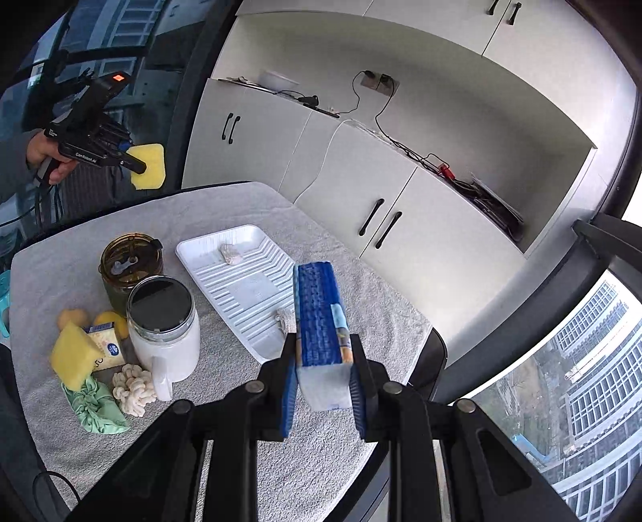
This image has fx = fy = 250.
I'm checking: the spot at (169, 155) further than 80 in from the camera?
No
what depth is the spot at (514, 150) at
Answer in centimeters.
Approximately 63.6 cm.
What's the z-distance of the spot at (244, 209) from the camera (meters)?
Its depth is about 0.595 m.
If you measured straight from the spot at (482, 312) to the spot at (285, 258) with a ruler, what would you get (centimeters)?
Around 54.5 cm, point to point.
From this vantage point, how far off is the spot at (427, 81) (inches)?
It's roughly 27.9 in from the lens.
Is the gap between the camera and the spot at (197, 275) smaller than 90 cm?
Yes
